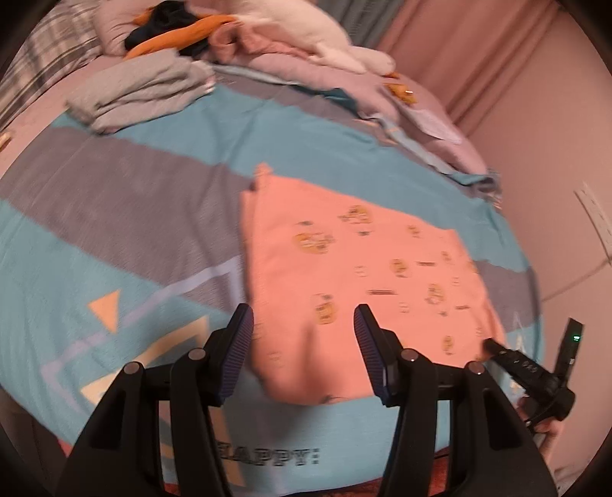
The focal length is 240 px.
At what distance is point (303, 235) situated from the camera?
23.4 cm

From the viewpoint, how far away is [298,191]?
0.267 m

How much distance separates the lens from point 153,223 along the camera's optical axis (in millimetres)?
189

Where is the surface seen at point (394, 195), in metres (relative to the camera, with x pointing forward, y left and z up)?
(0.375, -0.149, 0.094)

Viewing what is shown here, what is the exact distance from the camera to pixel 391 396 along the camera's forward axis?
6.3 centimetres

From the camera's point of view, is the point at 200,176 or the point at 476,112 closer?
the point at 200,176

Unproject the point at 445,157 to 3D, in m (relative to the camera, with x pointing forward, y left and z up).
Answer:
(0.604, -0.437, 0.293)

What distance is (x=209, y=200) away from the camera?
0.751ft

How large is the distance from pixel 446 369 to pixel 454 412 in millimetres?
18

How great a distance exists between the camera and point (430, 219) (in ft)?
1.275

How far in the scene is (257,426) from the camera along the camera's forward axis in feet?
0.450

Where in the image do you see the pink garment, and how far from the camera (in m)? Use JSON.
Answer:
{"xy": [344, 260], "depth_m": 0.242}

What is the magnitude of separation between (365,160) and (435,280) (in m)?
0.245

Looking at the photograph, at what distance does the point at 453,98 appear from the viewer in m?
1.074

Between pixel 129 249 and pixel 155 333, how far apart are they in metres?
0.080

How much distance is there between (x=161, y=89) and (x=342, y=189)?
1.114ft

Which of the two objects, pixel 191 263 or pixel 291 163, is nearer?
pixel 191 263

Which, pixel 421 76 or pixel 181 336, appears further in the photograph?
pixel 421 76
